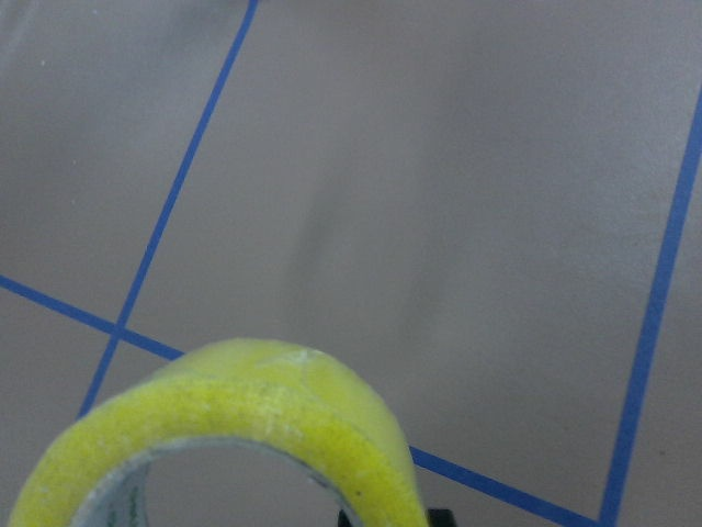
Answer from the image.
The distance from the camera to the surface at x=268, y=78 comes out to 466 mm.
From the viewpoint of this photo, the surface at x=499, y=119 is 395 mm away.
Of the surface at x=516, y=262 and the surface at x=414, y=37, the shallower in depth is the surface at x=516, y=262.
The distance from the camera to the surface at x=462, y=139 is 399 mm.
